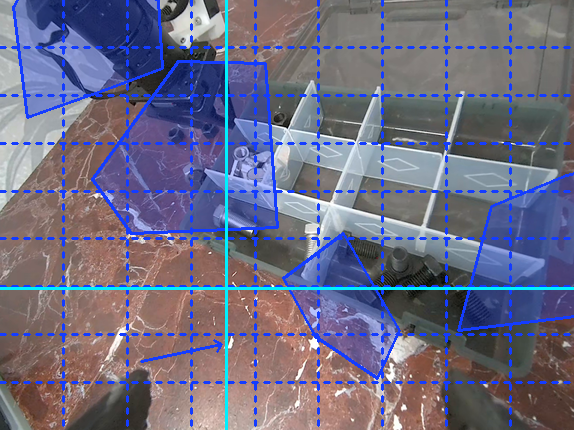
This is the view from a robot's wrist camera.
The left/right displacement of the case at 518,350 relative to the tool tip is 14.5 centimetres to the right.
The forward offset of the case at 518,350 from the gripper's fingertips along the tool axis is 6.9 centimetres.
